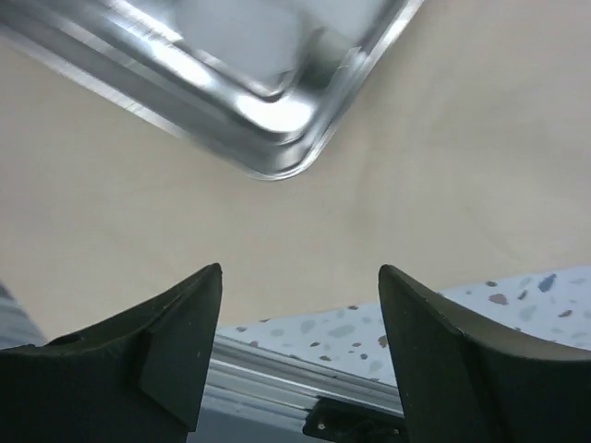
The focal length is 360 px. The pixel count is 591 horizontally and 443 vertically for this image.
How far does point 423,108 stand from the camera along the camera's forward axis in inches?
9.80

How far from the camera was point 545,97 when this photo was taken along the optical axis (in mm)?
243

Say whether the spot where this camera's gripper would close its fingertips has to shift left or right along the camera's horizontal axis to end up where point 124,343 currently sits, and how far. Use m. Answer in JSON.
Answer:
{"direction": "left", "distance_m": 0.034}

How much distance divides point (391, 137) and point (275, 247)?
131mm

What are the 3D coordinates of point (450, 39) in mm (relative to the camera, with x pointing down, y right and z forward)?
(-118, 93, 226)

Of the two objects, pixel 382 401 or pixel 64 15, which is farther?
pixel 382 401

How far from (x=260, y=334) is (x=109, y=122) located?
24.0cm

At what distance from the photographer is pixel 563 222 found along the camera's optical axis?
0.296 metres

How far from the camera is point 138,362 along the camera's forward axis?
76mm

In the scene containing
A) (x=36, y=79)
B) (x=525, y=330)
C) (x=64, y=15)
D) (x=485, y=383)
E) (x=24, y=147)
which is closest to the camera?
(x=485, y=383)

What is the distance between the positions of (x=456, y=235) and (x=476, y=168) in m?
0.061

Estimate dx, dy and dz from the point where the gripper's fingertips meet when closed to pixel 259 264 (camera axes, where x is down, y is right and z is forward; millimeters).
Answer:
(15, -37, 175)

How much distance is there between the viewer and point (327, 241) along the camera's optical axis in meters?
0.309

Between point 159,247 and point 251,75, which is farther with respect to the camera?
point 159,247

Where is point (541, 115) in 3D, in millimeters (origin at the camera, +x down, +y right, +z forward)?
(-78, 166, 250)

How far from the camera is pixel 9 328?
15.03 inches

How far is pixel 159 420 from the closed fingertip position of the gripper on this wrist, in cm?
7.6

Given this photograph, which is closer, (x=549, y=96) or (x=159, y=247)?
(x=549, y=96)

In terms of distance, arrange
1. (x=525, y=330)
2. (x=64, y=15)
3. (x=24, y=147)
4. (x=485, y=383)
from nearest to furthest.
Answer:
(x=485, y=383) < (x=64, y=15) < (x=24, y=147) < (x=525, y=330)

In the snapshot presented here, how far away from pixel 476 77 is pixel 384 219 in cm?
12.0

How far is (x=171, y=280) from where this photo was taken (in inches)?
13.24

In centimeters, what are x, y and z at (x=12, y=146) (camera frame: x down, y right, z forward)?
(-6.1, -22.0, 27.2)

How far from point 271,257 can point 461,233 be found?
16.3cm

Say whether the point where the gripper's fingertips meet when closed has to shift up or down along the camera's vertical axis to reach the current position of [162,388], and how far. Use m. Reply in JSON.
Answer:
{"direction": "down", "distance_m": 0.022}

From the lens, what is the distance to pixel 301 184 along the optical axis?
282 millimetres

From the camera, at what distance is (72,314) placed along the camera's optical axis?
36.1 centimetres

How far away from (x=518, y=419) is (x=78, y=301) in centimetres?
39.1
